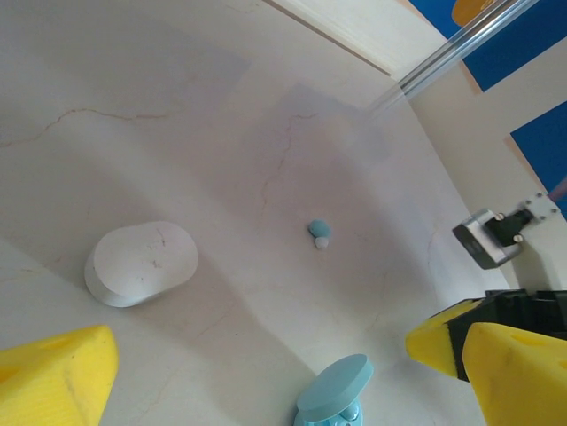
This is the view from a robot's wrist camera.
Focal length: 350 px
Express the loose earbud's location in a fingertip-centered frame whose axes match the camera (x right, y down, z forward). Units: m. (0.031, -0.016, 0.230)
